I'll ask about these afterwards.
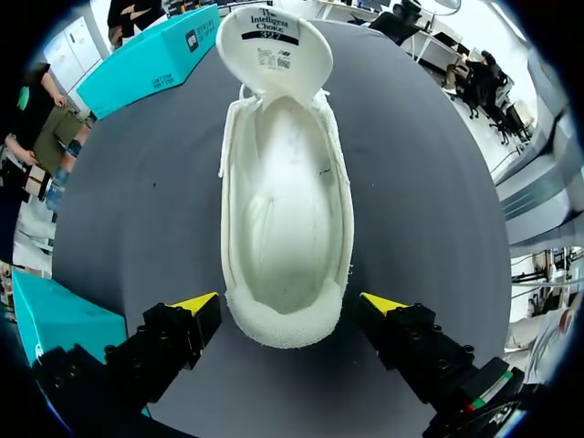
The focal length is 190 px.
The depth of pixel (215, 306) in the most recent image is 9.8cm.
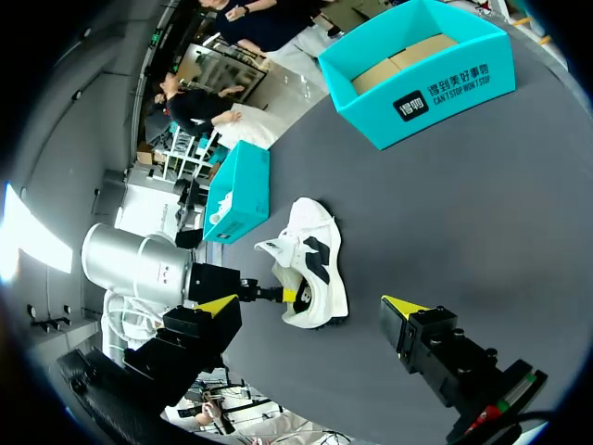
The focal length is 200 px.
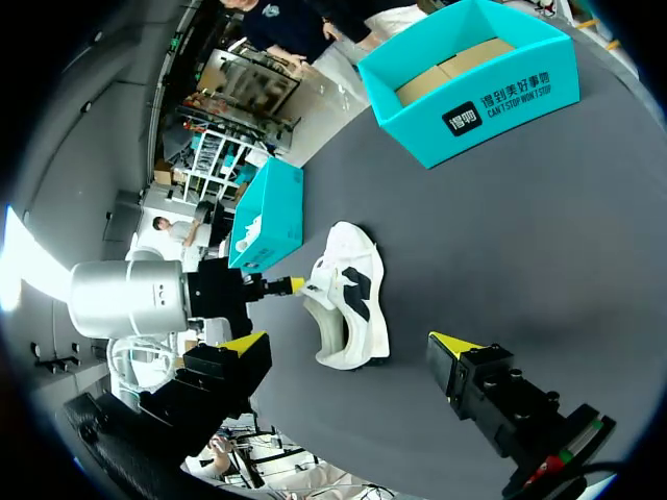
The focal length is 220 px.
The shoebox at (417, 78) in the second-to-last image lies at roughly 19.4cm from the camera.
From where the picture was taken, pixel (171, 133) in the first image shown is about 22.5cm away.
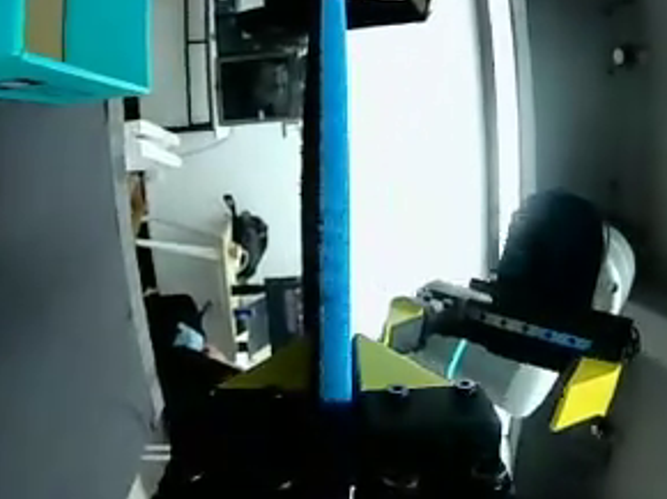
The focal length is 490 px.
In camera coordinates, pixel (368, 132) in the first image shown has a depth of 23.2cm.
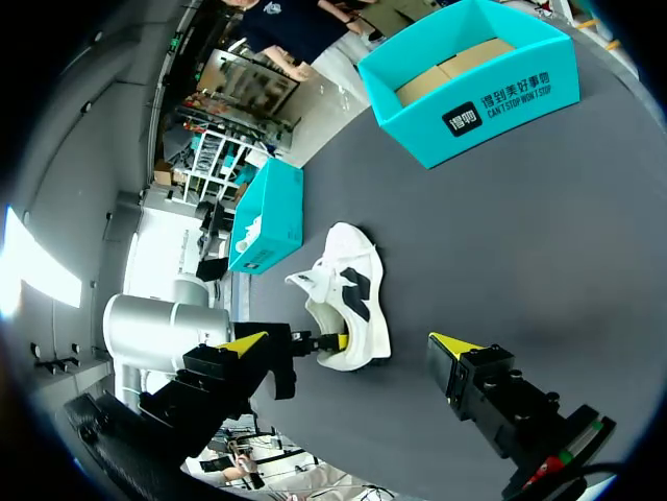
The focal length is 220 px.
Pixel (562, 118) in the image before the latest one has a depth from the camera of 285.6cm.
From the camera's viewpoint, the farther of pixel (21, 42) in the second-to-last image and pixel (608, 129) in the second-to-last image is pixel (608, 129) in the second-to-last image.
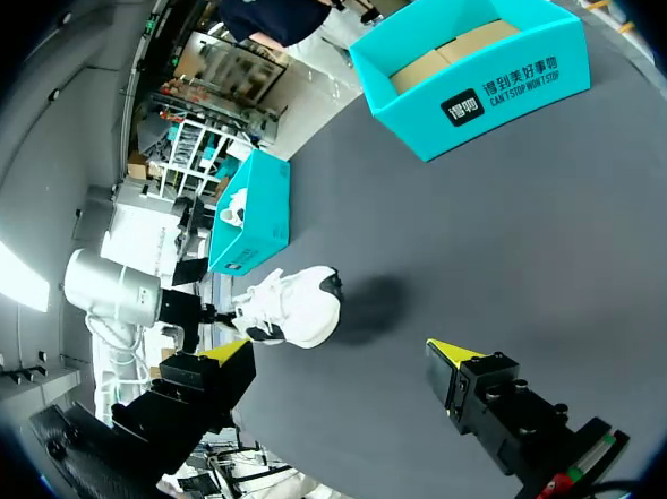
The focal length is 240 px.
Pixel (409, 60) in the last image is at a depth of 41.0cm.
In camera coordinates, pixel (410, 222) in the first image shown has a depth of 19.6cm.
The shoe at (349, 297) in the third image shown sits 35.7cm from the camera.
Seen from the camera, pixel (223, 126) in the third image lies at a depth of 236.3cm.
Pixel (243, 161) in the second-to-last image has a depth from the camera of 345.4cm.
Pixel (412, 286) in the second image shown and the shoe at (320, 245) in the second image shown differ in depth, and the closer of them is pixel (412, 286) in the second image shown.
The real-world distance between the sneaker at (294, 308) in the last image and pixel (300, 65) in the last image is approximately 473.9cm.
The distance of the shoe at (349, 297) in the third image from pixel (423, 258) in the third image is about 13.7cm.
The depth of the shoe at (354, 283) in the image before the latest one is 37.5cm.
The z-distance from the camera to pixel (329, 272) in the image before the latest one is 37.7cm.
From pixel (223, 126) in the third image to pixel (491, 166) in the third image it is 340.2cm.
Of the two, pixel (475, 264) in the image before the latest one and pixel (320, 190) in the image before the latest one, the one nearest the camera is pixel (475, 264) in the image before the latest one.
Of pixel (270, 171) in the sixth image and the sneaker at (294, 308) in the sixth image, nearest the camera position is the sneaker at (294, 308) in the sixth image.
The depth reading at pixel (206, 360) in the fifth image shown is 6.1cm.
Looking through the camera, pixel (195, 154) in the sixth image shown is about 329.5cm away.
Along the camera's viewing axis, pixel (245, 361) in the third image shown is 7.7cm out.
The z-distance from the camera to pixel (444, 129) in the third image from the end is 309.6cm.
